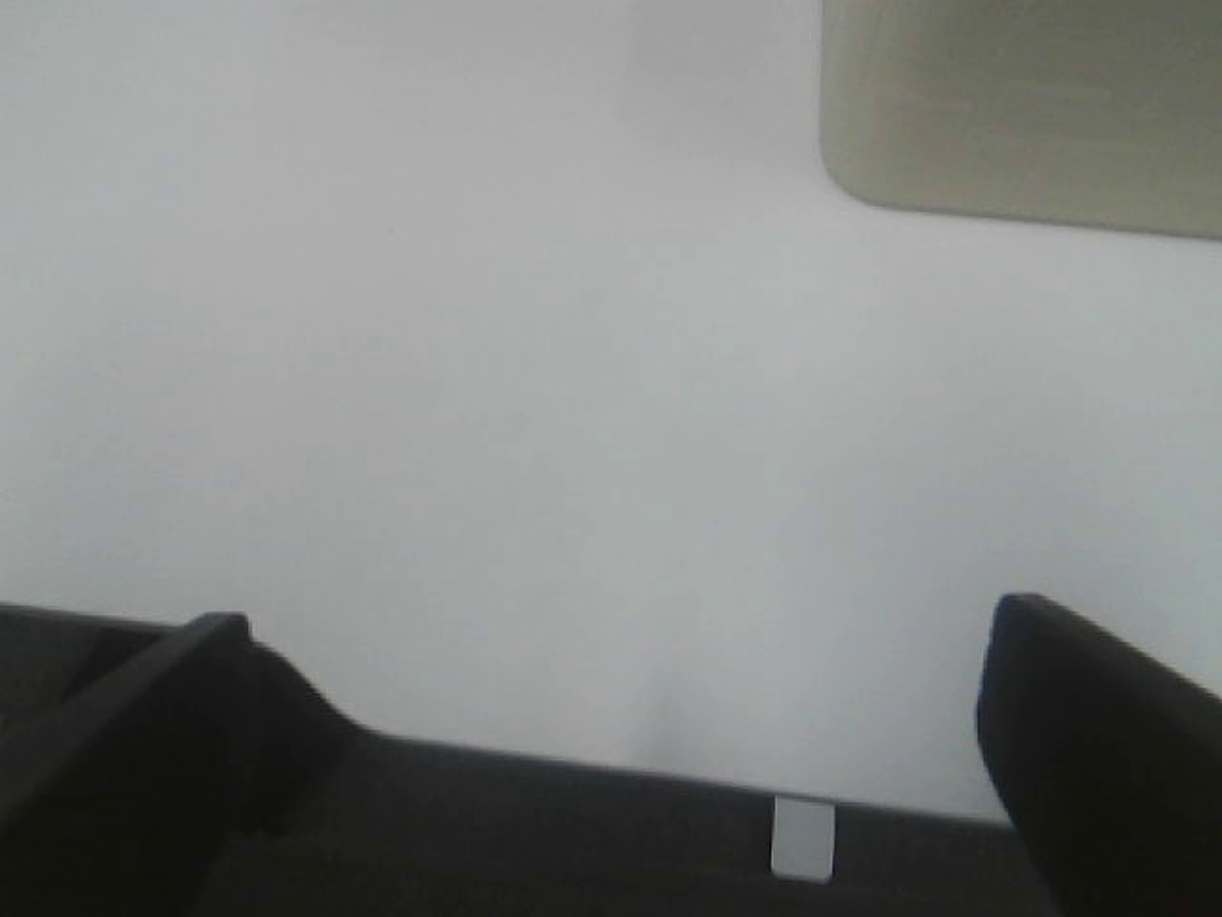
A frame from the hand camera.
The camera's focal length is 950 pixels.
The breadth of the small white tag near x=802, y=837 is about 0.019 m.
